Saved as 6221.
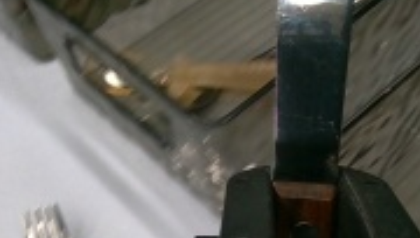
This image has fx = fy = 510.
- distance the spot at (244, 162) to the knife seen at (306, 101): 14 centimetres.
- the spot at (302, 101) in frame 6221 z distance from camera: 9 centimetres.
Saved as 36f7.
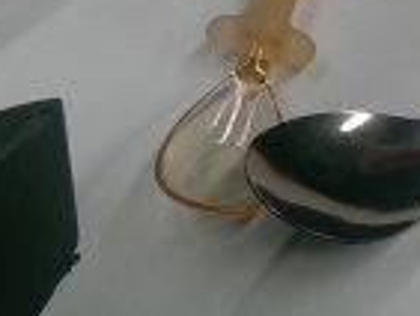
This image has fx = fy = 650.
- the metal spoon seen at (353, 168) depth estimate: 12 centimetres.
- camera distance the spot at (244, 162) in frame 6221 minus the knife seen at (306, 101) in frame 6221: 14 centimetres.
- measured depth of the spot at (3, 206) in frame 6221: 28 centimetres.
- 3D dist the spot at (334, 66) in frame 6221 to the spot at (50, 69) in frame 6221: 29 centimetres.
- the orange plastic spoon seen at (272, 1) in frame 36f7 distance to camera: 16 centimetres.
